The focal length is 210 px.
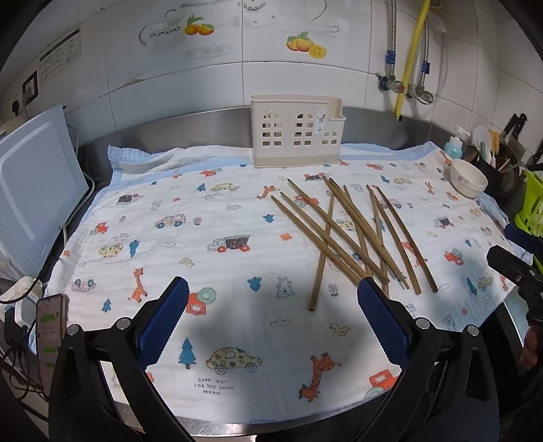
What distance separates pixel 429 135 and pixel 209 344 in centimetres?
83.9

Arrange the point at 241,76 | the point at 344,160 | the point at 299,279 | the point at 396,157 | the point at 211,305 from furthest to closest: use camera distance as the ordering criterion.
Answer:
the point at 396,157
the point at 344,160
the point at 241,76
the point at 299,279
the point at 211,305

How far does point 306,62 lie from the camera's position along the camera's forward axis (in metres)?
0.388

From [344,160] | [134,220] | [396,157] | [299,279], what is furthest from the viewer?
[396,157]

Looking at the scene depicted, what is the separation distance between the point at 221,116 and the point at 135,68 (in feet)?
0.831

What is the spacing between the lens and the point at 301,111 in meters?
0.351

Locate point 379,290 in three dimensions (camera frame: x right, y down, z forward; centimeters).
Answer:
(5.2, 3.5, 9.0)

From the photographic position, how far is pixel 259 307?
20.5 centimetres

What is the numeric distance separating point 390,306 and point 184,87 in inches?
20.11

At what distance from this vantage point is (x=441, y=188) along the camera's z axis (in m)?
0.394

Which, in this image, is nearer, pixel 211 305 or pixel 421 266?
pixel 211 305

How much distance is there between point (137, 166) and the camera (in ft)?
1.300

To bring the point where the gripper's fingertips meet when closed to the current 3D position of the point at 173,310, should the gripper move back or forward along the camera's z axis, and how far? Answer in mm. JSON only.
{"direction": "back", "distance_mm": 42}

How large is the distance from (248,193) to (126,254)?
223 mm

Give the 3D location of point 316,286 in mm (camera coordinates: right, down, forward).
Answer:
(48, 74, 224)

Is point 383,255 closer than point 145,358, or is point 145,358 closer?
point 145,358

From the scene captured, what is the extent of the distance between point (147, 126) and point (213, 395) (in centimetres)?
51.0

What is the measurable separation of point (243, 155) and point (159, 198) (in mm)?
211

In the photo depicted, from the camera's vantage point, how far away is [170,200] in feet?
1.113

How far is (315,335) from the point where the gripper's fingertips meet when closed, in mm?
102

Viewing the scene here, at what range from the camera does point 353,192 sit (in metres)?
0.362

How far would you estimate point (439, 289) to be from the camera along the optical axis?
20.4 centimetres

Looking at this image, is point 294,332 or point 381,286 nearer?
point 294,332

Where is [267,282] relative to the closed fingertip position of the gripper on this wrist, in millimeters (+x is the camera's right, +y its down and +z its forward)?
(-7, 35, 98)

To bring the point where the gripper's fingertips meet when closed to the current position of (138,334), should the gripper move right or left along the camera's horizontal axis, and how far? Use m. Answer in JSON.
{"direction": "left", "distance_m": 0.051}

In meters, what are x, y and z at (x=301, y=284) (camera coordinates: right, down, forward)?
(0.031, 0.072, 0.227)

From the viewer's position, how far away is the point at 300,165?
1.416 ft
